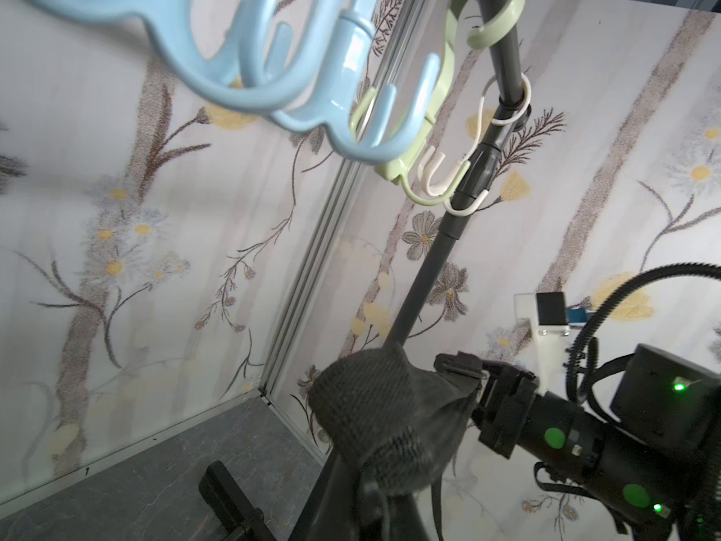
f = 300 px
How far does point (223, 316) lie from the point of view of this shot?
60.0 centimetres.
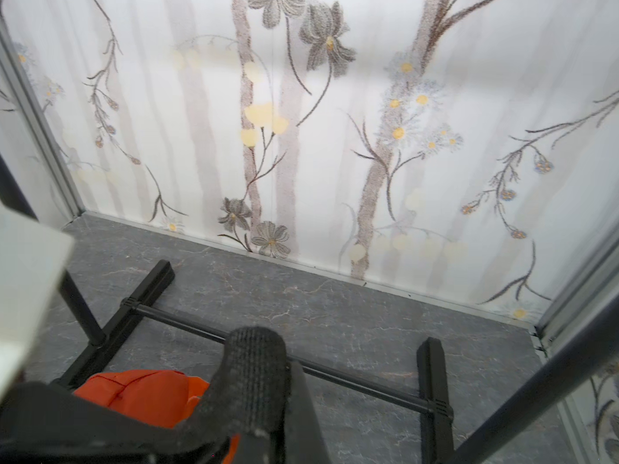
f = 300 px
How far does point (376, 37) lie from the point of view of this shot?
46.0 centimetres.
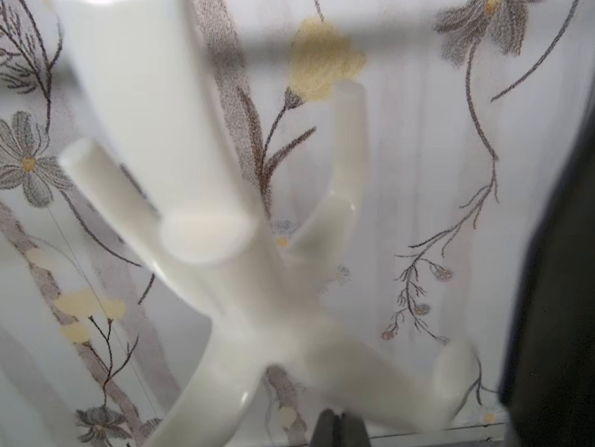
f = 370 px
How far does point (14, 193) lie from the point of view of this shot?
45.4 centimetres.
